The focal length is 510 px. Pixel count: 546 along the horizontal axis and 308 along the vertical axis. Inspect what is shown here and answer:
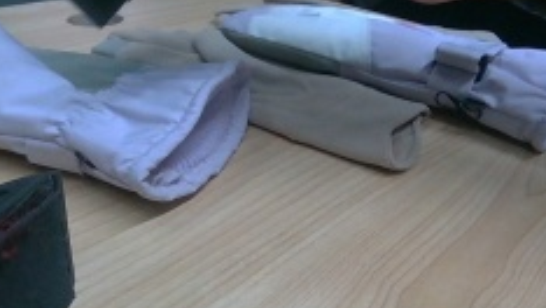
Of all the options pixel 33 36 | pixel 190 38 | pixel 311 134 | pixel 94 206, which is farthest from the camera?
pixel 33 36

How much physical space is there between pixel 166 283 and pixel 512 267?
0.136 m

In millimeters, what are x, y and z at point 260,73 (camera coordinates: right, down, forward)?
(-8, -52, 331)

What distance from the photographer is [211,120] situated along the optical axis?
24.9 centimetres

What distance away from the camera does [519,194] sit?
248 millimetres

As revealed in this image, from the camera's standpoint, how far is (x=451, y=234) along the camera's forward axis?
21.7cm

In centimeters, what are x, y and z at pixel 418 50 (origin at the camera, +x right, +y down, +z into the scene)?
(9.2, -6.5, 32.3)

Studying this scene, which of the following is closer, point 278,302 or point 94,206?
point 278,302

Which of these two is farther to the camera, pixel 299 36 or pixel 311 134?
pixel 299 36

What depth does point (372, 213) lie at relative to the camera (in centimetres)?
22.7

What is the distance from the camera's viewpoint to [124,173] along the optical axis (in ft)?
0.665

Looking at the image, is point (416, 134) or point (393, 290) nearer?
point (393, 290)

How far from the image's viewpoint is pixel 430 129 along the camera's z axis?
306 millimetres

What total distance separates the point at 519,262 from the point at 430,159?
0.083 metres

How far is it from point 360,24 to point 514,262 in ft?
0.654

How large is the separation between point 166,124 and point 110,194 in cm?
4.1

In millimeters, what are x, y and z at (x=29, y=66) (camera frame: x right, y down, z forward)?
(-121, -43, 251)

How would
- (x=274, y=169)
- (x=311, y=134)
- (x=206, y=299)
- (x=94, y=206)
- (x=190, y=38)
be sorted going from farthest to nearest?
(x=190, y=38) → (x=311, y=134) → (x=274, y=169) → (x=94, y=206) → (x=206, y=299)

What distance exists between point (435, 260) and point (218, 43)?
0.224 meters

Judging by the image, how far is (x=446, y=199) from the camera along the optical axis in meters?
0.241

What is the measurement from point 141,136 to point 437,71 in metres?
0.190

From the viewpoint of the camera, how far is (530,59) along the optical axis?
0.987ft

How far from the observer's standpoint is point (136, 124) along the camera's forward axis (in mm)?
226
